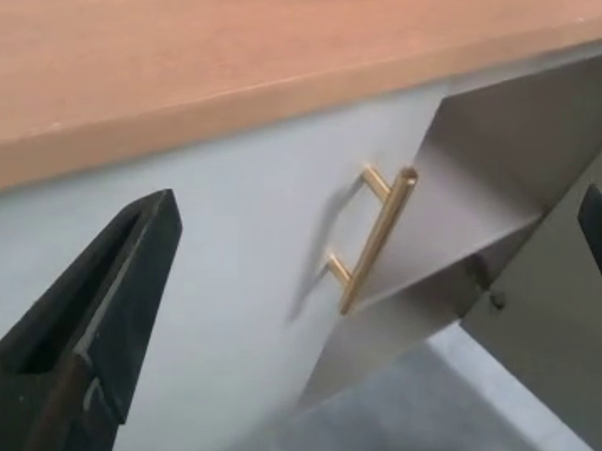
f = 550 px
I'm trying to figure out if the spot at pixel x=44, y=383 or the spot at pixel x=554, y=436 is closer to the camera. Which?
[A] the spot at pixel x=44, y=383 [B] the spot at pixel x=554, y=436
A
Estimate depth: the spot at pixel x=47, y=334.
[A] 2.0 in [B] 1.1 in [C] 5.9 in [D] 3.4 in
D
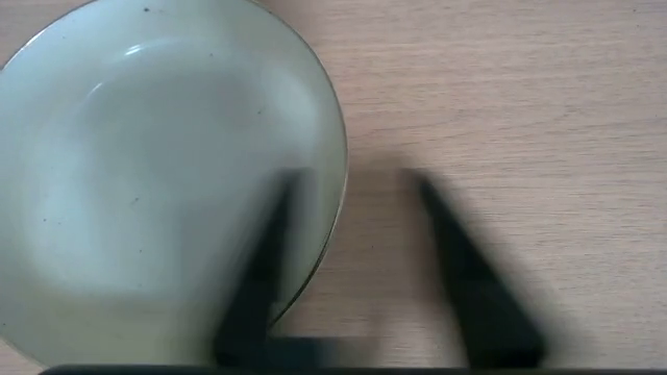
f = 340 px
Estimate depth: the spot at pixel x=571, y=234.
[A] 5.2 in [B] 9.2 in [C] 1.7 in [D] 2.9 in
A
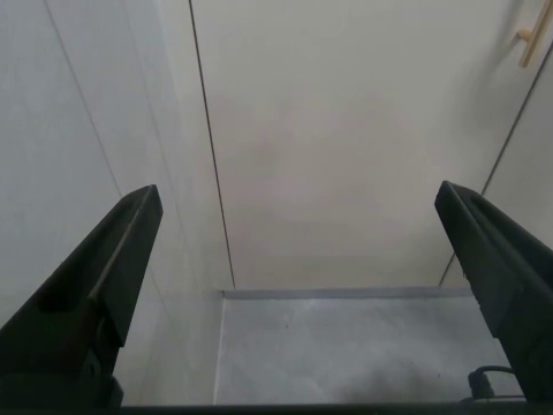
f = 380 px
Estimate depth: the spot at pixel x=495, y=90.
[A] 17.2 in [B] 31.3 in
A
